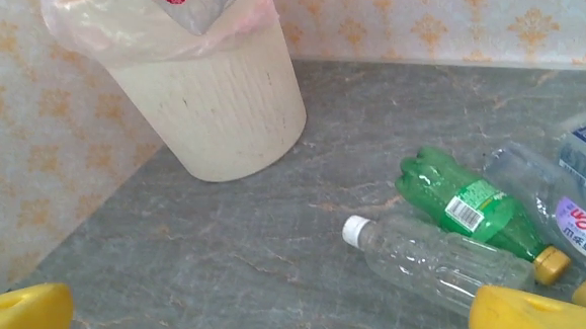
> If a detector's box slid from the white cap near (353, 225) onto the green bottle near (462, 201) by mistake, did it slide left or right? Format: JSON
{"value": "right"}
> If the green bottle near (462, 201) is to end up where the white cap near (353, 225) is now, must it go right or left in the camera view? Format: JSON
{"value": "left"}
